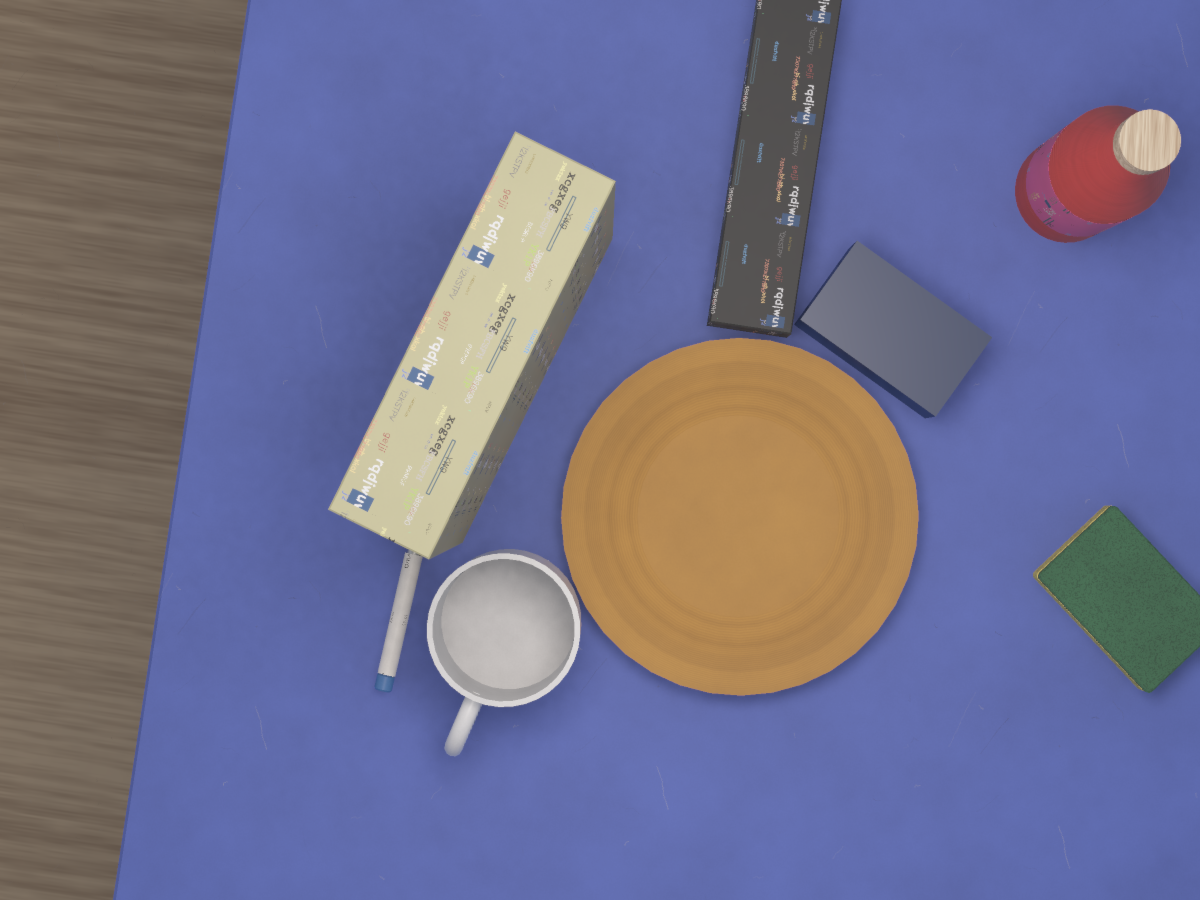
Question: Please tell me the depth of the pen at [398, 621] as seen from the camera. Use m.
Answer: 1.52 meters

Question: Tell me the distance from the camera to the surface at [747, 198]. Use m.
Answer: 1.49 meters

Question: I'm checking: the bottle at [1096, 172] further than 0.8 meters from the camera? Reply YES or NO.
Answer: YES

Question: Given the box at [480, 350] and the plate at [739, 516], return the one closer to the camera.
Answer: the box

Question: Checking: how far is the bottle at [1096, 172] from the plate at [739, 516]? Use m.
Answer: 0.30 meters

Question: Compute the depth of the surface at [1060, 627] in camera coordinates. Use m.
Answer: 1.53 meters

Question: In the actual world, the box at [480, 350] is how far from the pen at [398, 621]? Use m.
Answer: 0.33 meters

